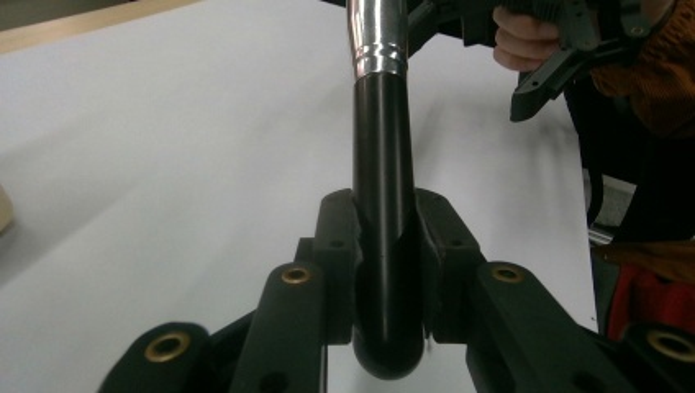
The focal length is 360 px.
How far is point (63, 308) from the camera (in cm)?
16.3
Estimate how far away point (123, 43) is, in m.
0.36
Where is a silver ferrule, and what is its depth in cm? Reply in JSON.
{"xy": [377, 17], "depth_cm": 10.5}
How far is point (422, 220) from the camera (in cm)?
8.9
